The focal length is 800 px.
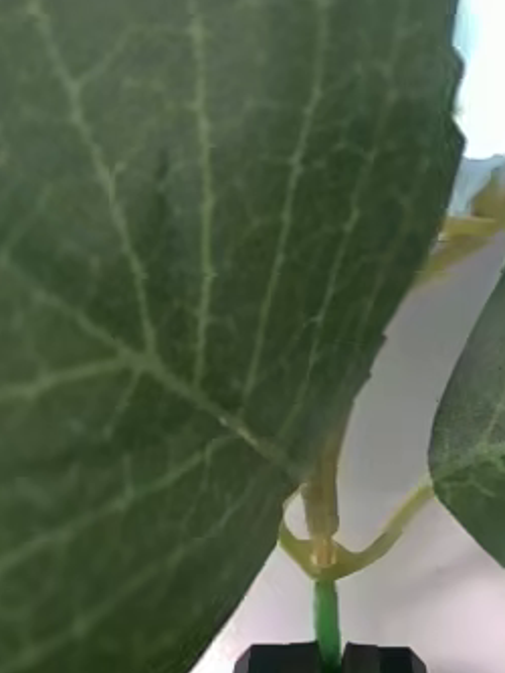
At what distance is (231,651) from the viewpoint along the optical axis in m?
0.135

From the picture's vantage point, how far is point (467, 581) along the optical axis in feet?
0.421

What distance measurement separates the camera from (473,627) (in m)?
0.128

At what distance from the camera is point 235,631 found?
0.136 meters

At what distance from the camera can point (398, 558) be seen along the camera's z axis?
0.131m
